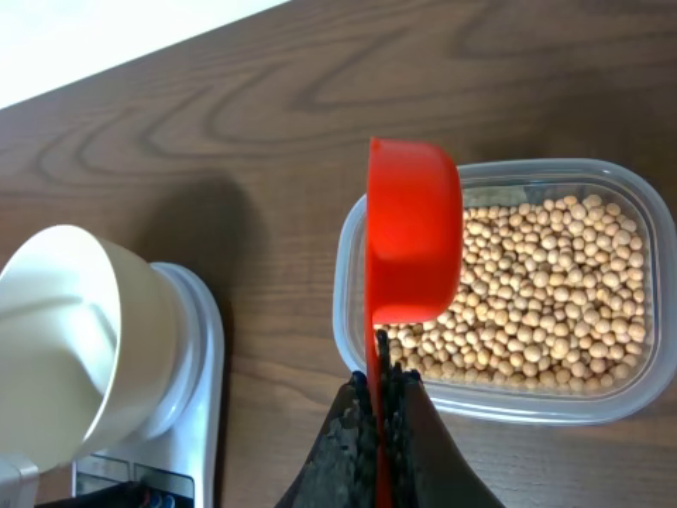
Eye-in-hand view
Of the surface at (433, 433) and the surface at (151, 208), the one sitting further away is the surface at (151, 208).
The distance from the camera to the surface at (525, 388) is 0.207m.
The estimated distance from the surface at (9, 148) to the surface at (429, 93) is 0.579m.
Of the surface at (429, 93) and the surface at (287, 74), the one farther from the camera is the surface at (287, 74).
The straight-line distance between the surface at (151, 208) and the surface at (433, 433) is 0.441m.
